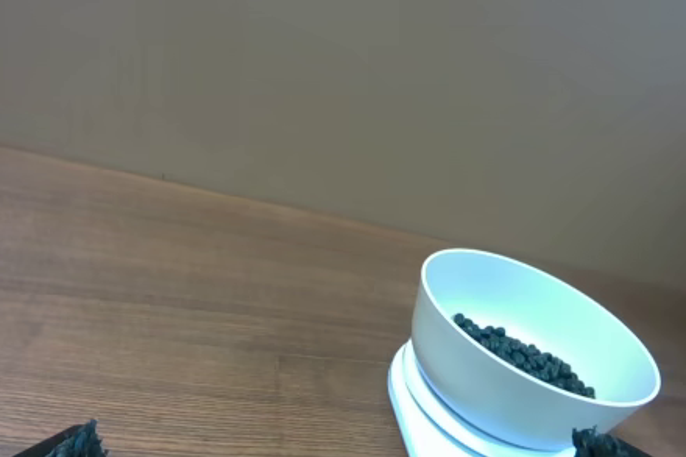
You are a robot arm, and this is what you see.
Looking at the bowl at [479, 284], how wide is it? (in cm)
13.6
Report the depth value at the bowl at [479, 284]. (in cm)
40.9
